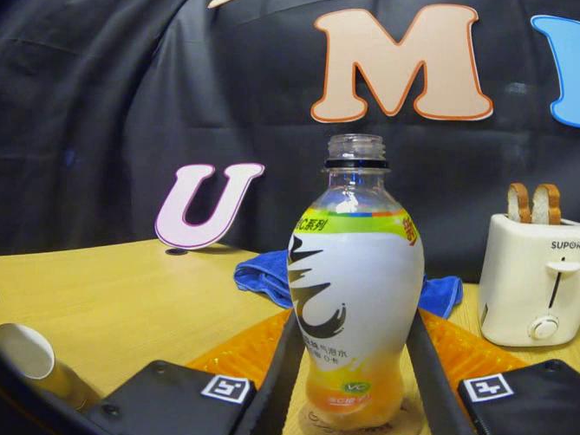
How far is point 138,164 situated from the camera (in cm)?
88.1

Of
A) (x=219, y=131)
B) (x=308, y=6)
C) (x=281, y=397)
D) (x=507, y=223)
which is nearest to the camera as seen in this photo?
(x=281, y=397)

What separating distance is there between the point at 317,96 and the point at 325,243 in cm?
59.6

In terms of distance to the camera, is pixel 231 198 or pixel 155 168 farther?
pixel 155 168

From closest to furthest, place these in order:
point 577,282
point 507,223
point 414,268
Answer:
1. point 414,268
2. point 577,282
3. point 507,223

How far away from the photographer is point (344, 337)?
0.367 ft

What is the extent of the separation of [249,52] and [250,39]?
0.180ft

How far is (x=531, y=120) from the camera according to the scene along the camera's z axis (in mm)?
360

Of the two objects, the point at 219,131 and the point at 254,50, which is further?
the point at 219,131

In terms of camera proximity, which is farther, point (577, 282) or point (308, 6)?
point (308, 6)

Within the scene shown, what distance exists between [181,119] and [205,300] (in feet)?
2.448

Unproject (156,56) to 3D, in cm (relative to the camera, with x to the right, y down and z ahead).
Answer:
(-60.9, -70.0, 87.1)

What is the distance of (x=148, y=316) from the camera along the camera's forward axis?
353mm

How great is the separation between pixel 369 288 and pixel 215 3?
125.6 centimetres

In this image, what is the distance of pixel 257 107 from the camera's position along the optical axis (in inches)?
28.70

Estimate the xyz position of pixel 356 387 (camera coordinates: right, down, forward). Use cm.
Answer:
(2.8, 10.7, 12.3)

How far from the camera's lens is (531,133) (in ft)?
1.209

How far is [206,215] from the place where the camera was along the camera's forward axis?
2.821 feet

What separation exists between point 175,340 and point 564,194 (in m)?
0.726

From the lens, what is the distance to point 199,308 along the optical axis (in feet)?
1.331

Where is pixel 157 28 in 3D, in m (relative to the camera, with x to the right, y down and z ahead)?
(-0.647, -0.853, 0.821)

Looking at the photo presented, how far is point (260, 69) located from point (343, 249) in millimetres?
773

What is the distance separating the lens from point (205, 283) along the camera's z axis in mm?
505
